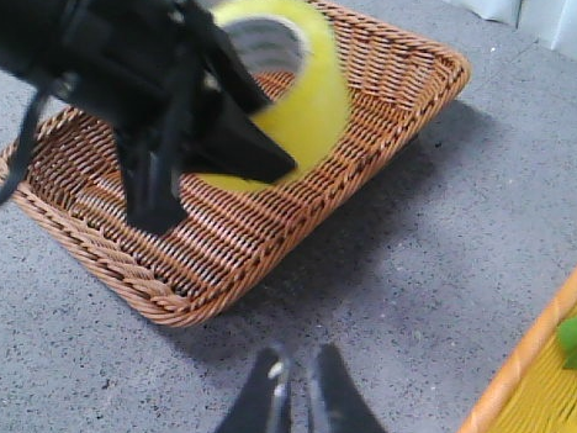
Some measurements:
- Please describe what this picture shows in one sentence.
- The picture shows a black gripper with a yellow roll over a brown wicker basket on a speckled gray surface, with part of a yellow container with an orange rim at the lower right.
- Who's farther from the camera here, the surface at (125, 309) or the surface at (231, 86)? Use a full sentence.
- Ranking the surface at (125, 309) and the surface at (231, 86) by depth, the farther comes out as the surface at (125, 309).
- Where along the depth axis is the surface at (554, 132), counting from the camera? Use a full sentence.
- The surface at (554, 132) appears at a camera distance of 54.1 cm.
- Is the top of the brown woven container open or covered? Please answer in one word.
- Open
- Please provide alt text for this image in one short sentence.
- A black gripper and a yellow ring-shaped roll above a brown wicker basket.
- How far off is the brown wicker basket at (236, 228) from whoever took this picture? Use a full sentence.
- The brown wicker basket at (236, 228) lies at roughly 47.4 cm from the camera.
